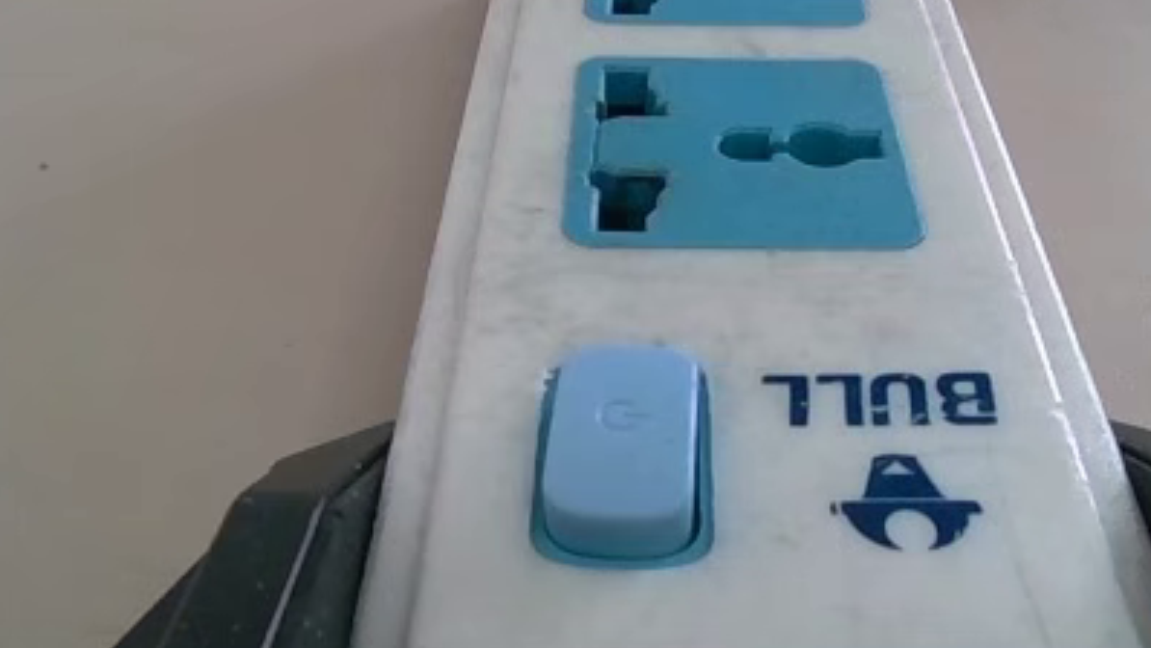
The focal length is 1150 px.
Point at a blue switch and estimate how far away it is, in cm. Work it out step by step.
Position in the image: (620, 452)
Edges: (536, 455), (704, 455)
Size in pixels = 704 − 536 = 168 px
Physical size ≈ 1.2 cm
Depth = focal length × physical size / size in pixels = 1150 × 1.2 / 168 = 8.2 cm
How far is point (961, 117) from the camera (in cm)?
11.8
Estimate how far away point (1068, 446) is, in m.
0.085
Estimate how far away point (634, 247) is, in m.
0.102
